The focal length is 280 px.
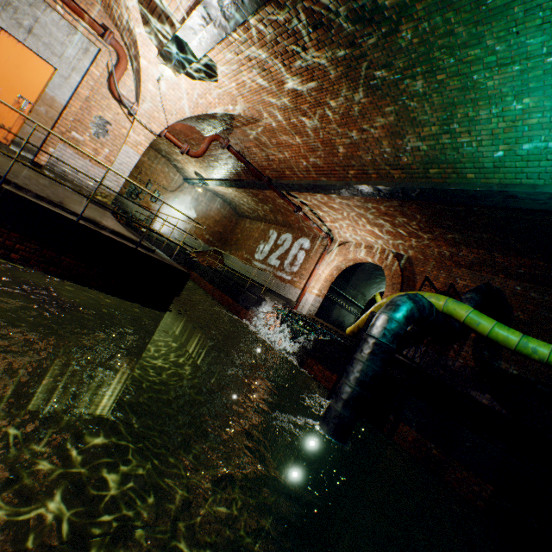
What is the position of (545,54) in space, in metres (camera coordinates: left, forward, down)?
(-3.29, 3.37, -2.70)

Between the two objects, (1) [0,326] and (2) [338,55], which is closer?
(2) [338,55]

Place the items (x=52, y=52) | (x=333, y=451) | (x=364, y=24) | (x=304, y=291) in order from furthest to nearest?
(x=304, y=291) → (x=52, y=52) → (x=333, y=451) → (x=364, y=24)

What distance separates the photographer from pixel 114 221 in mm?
7609

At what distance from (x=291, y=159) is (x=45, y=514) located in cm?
1016

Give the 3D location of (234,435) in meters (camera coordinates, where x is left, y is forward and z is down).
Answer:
(1.49, 9.85, 5.71)

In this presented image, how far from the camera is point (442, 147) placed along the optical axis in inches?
209

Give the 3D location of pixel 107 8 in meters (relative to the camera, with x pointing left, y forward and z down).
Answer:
(4.00, 6.55, -6.36)

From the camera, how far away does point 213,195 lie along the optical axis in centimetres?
1991

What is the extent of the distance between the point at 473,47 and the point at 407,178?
9.59 feet

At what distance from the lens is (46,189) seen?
257 inches

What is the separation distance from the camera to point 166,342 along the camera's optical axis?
15.3 metres

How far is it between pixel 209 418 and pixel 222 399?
0.98 meters

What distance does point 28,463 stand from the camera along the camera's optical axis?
561 centimetres

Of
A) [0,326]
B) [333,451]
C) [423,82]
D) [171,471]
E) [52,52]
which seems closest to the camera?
[423,82]

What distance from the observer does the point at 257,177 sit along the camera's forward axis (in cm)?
1034

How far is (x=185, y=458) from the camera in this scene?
330 inches

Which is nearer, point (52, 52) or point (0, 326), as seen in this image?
point (0, 326)

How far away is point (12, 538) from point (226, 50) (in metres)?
9.65

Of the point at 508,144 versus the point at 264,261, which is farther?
the point at 264,261

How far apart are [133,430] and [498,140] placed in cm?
1080

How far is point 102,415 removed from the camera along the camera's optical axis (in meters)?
7.11

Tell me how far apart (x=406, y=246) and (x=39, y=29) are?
472 inches
